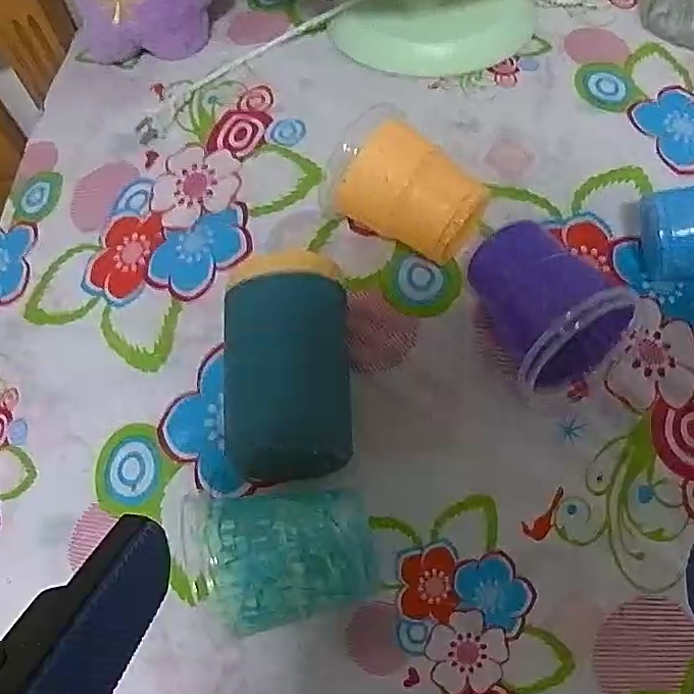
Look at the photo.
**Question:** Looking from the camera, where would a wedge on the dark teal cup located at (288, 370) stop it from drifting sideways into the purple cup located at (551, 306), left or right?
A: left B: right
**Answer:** B

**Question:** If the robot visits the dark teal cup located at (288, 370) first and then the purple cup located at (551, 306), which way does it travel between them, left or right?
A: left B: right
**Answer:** B

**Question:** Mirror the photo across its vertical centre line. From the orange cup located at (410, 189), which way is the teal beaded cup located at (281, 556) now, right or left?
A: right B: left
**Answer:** A

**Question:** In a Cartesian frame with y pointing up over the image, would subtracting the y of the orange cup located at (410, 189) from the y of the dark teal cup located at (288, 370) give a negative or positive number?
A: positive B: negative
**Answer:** B

